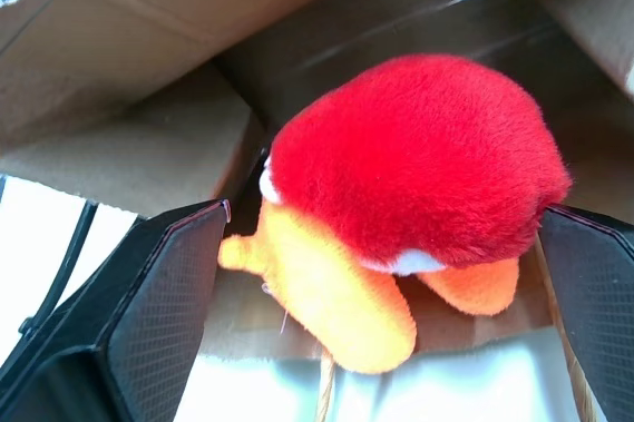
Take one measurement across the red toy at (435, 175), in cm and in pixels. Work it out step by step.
True size: about 9.0 cm
Opposite edges: (295, 318), (521, 88)
Size in pixels = sqrt((521 - 295)^2 + (318 - 88)^2) = 322 px
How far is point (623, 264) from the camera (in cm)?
6.9
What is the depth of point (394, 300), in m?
0.131
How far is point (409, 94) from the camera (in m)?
0.107
